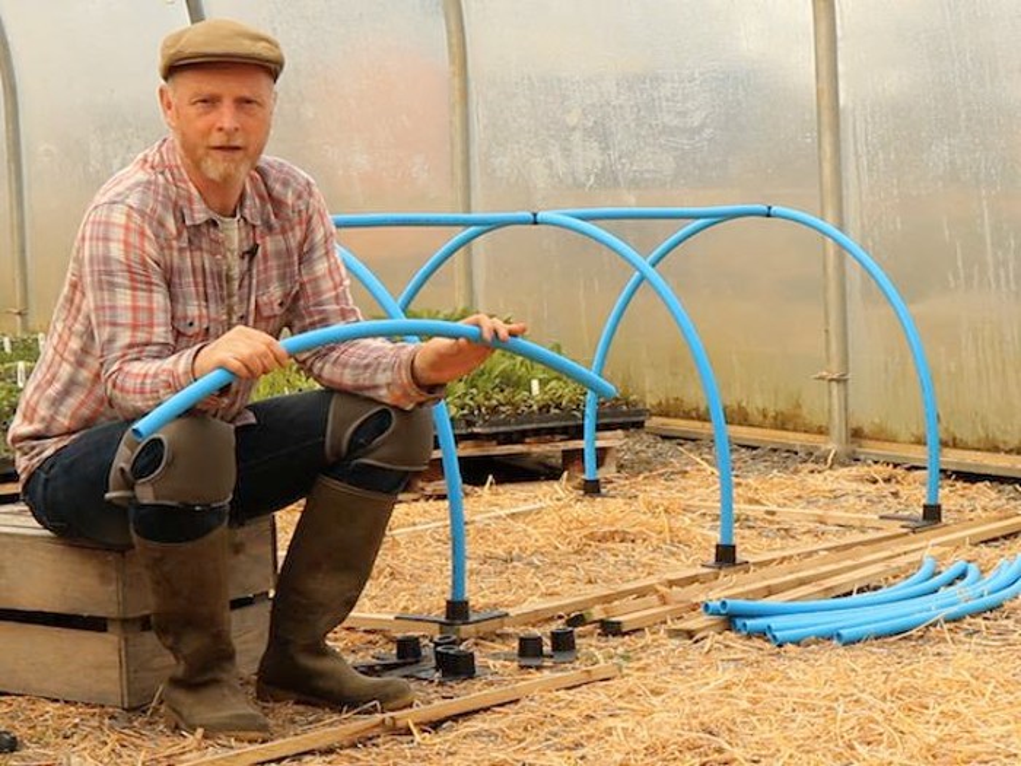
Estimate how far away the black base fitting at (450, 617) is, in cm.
468.4
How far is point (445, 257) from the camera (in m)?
6.305
